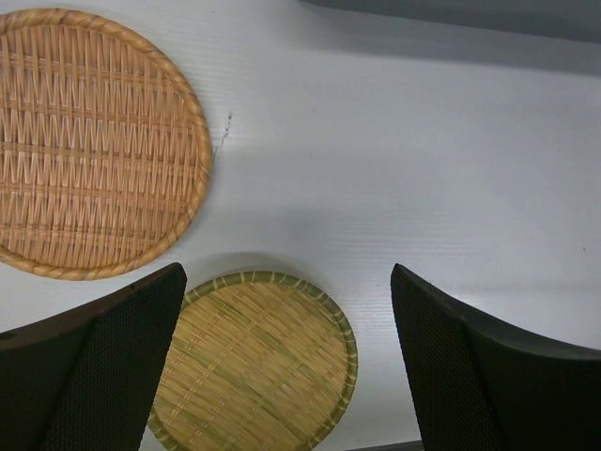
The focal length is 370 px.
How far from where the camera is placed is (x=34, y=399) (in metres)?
0.07

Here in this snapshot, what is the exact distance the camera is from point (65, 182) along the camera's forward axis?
256mm

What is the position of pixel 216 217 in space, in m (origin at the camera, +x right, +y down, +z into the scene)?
(-0.066, -0.009, 0.292)

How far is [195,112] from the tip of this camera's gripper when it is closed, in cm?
15.9

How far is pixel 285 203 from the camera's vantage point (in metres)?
0.30

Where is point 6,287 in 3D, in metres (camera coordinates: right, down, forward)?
(-0.216, 0.043, 0.268)

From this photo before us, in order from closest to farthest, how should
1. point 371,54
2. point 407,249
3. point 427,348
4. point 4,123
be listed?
point 427,348 → point 4,123 → point 371,54 → point 407,249

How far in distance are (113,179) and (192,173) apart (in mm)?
57

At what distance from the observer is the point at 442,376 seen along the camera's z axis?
9.2 cm

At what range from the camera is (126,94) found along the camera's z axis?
0.827ft

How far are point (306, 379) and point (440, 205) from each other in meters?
0.19

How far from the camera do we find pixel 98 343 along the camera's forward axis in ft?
0.28

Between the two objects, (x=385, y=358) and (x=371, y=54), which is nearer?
(x=371, y=54)

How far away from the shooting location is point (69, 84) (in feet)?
0.80

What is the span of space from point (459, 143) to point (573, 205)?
0.472 feet

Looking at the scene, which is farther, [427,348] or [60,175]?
[60,175]

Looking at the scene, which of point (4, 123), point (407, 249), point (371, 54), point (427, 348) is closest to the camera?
point (427, 348)

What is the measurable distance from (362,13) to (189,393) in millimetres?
335

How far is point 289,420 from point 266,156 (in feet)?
0.74

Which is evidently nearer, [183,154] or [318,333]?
[183,154]

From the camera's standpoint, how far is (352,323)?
0.33 meters

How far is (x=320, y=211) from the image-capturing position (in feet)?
1.01

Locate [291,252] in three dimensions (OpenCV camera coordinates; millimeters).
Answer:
(-7, 19, 309)

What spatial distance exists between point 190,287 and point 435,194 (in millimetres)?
225

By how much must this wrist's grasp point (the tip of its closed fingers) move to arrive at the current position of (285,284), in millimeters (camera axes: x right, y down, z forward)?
(-5, 27, 141)

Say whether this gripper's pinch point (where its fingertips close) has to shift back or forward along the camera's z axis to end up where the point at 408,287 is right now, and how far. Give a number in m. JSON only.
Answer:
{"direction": "back", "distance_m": 0.028}

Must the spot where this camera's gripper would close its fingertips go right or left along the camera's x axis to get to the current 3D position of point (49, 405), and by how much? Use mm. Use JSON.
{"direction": "left", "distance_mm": 42}
